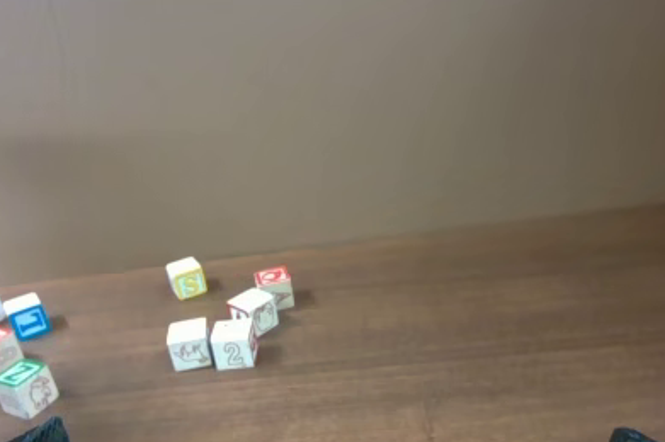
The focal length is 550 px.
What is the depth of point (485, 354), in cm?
42.7
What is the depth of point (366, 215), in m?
0.64
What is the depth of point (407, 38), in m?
0.56
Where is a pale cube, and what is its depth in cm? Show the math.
Position in the image: (233, 340)
Edge pixels: (232, 321), (236, 368)
Apparent size = sqrt((236 - 232)**2 + (368 - 321)**2) = 47 px
Actual size ~ 3.8 cm
Depth = focal length * actual size / apparent size = 550 * 3.8 / 47 = 44.5 cm
